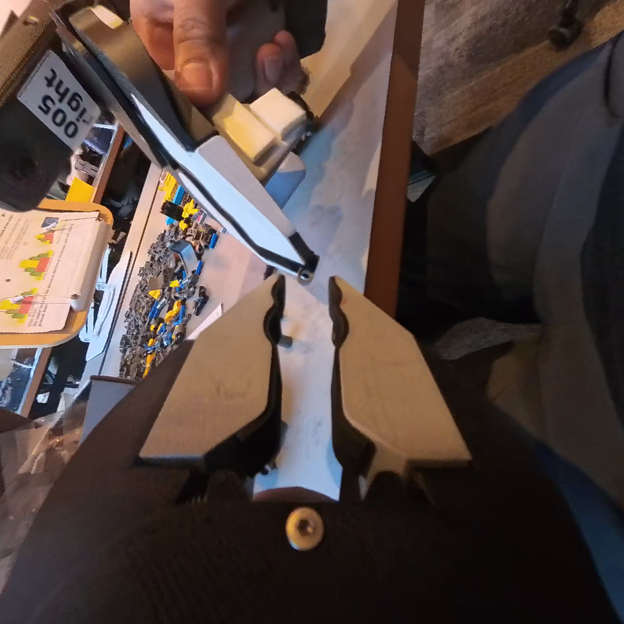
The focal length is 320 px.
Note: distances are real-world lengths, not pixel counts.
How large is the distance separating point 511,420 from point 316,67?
32.7cm

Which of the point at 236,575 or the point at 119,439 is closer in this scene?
the point at 236,575

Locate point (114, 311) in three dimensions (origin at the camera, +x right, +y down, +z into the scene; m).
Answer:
(-0.391, -0.004, 0.617)

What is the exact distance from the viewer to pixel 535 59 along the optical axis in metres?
0.837

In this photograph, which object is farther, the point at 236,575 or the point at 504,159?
the point at 504,159

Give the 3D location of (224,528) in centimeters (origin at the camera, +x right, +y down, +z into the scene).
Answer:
(-1.4, 3.4, 5.0)

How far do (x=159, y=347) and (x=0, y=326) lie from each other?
0.320 meters

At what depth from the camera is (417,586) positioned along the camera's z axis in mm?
45

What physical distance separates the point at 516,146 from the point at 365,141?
0.381 feet

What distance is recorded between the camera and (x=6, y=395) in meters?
1.489

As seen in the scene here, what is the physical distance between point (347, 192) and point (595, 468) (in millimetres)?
203

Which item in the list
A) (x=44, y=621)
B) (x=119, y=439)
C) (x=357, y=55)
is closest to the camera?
(x=44, y=621)

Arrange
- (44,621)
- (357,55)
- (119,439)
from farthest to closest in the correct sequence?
(357,55) > (119,439) > (44,621)

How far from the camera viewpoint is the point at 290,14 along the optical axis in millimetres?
170

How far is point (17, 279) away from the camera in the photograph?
1.715ft

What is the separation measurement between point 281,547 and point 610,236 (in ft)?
0.568

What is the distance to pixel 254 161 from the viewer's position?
0.449ft

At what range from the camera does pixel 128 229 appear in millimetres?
2127

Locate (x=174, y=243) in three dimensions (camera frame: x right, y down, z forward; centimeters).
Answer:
(-15.3, -7.8, 34.5)

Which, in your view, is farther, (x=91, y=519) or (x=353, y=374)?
(x=353, y=374)

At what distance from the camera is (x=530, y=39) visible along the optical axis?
0.863 metres

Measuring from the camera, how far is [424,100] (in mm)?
1089

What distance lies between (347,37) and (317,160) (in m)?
0.112
